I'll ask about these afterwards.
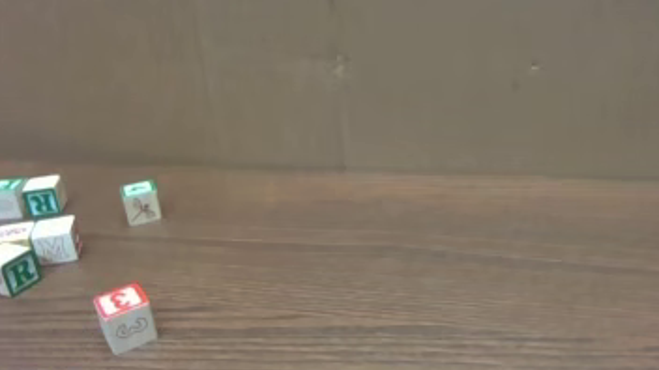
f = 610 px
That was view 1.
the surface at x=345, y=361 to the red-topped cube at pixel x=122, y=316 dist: 15 cm
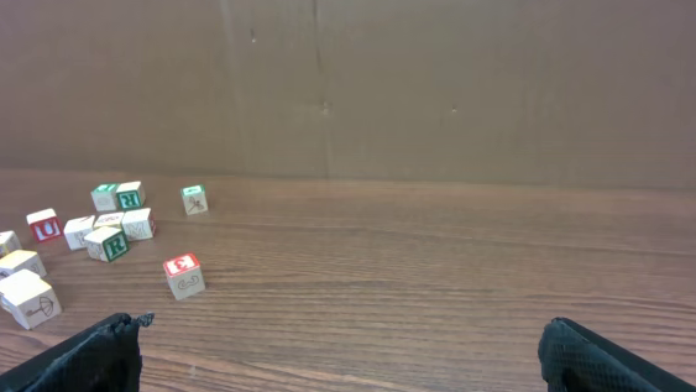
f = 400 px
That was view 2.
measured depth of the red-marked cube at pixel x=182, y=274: 39 cm
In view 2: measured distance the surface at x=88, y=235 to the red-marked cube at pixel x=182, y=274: 16 cm
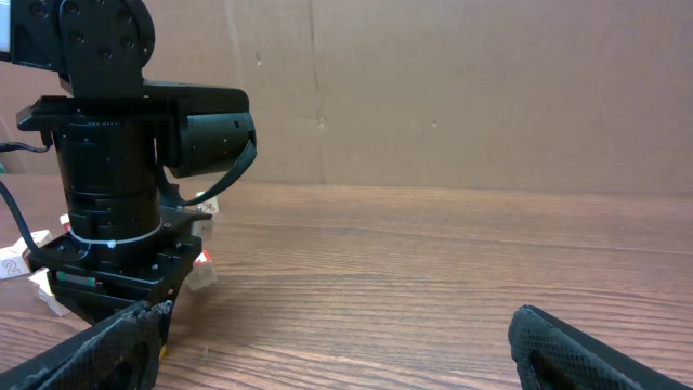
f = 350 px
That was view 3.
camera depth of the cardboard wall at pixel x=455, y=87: 54 cm
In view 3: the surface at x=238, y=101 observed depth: 27 cm
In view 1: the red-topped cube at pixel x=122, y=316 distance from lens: 40 cm
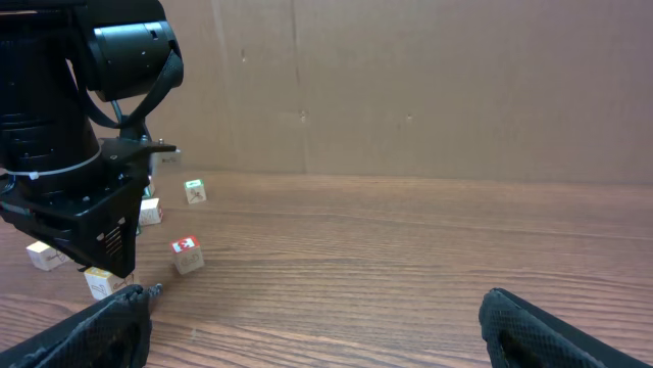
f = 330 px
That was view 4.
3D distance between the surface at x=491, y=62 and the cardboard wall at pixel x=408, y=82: 13 cm
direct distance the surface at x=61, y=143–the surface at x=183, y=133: 49 cm
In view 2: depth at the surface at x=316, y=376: 31 cm
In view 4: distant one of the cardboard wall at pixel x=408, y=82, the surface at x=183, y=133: the surface at x=183, y=133
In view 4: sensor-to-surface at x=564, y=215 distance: 47 cm
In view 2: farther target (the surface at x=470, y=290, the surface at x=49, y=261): the surface at x=49, y=261
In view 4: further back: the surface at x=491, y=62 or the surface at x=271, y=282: the surface at x=491, y=62
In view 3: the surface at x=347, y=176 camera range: 64 cm
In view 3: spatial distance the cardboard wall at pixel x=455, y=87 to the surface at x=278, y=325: 42 cm
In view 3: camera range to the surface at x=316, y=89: 59 cm
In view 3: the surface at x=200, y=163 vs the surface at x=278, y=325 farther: the surface at x=278, y=325
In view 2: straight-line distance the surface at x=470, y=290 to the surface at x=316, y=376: 17 cm
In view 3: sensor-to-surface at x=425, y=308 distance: 35 cm
